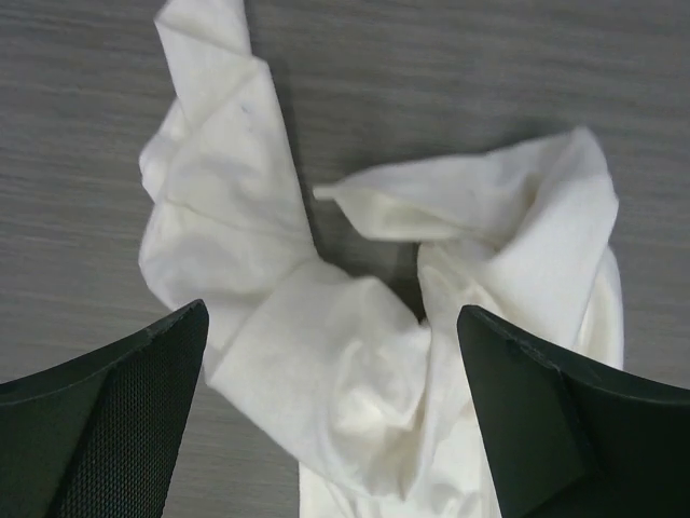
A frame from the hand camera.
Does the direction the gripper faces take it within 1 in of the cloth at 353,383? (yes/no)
no
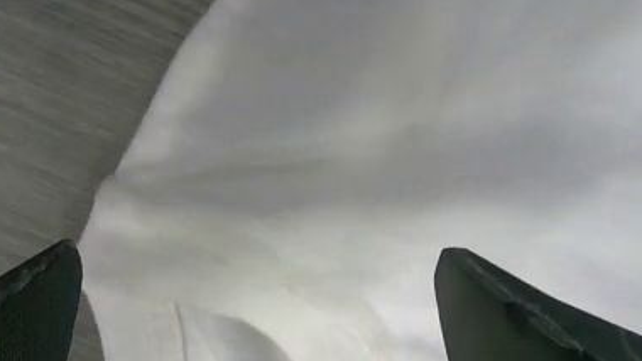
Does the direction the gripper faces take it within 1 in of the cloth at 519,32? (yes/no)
no
